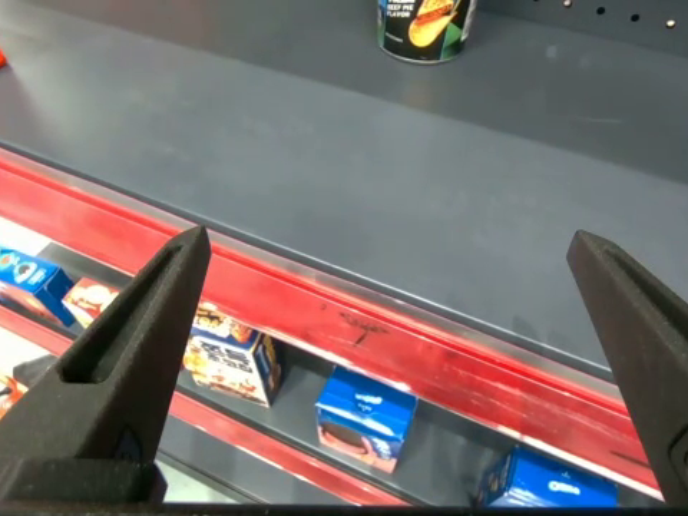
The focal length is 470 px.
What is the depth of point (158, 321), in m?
0.090
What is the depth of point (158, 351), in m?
0.090
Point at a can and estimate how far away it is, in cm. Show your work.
Pixel: (423, 26)
Opposite edges: (379, 31), (467, 31)
Span in the image = 467 - 379 = 88 px
Physical span: about 6.1 cm
Depth = focal length * physical span / span in the image = 470 * 6.1 / 88 = 32.6 cm
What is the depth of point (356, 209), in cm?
24.1
